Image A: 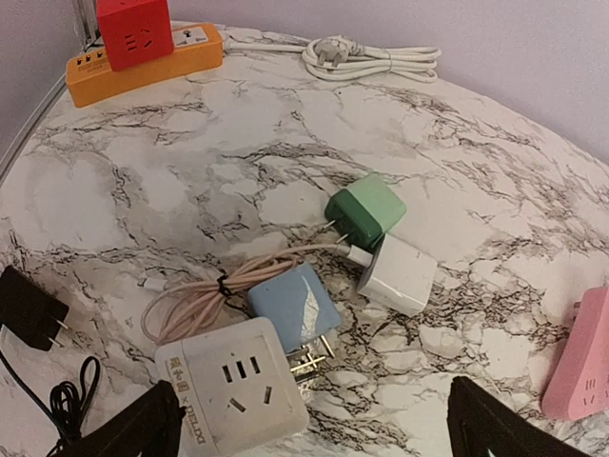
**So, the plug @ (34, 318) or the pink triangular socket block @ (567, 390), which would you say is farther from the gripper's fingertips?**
the pink triangular socket block

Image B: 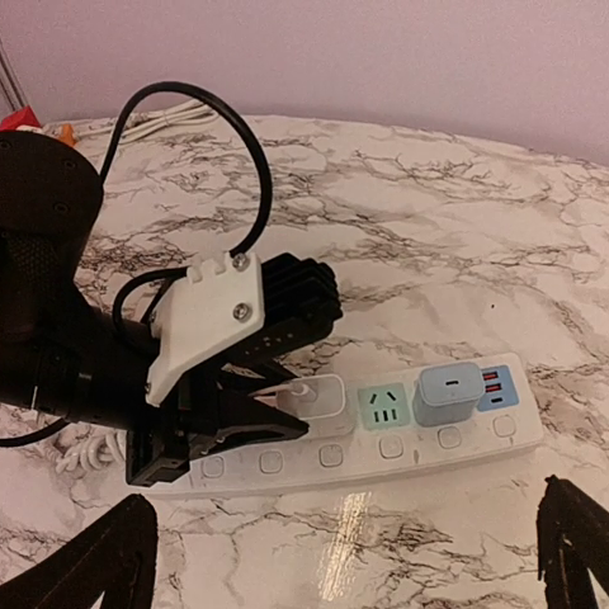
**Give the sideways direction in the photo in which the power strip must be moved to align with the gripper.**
left

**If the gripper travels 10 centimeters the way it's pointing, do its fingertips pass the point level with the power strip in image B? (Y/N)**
N

